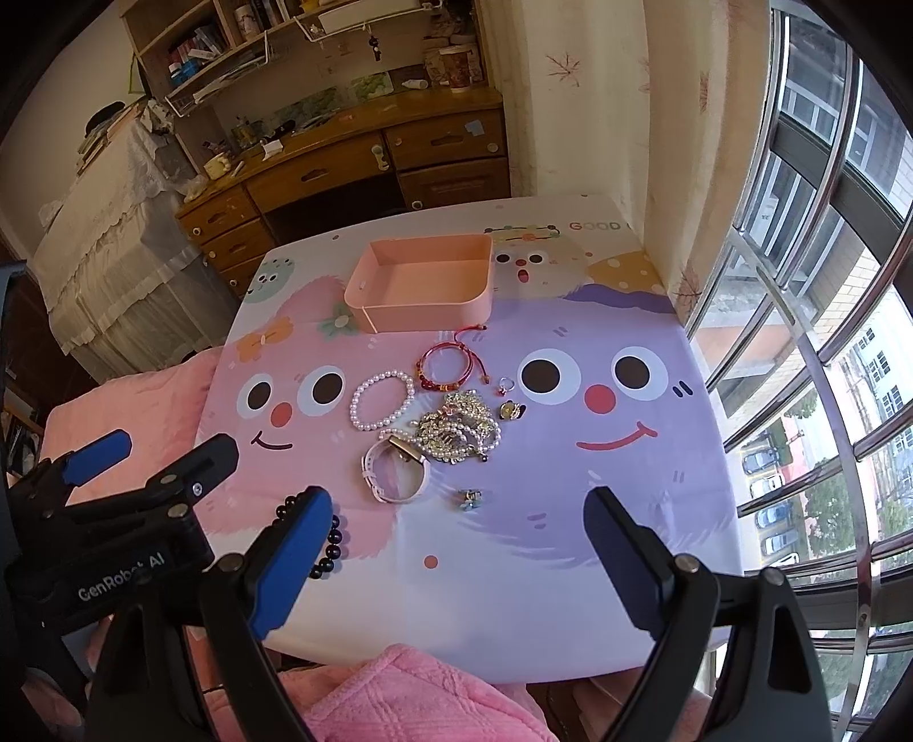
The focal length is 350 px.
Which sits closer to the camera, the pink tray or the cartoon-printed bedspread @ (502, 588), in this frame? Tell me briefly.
Looks like the cartoon-printed bedspread.
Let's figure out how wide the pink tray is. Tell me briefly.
Roughly 187 millimetres.
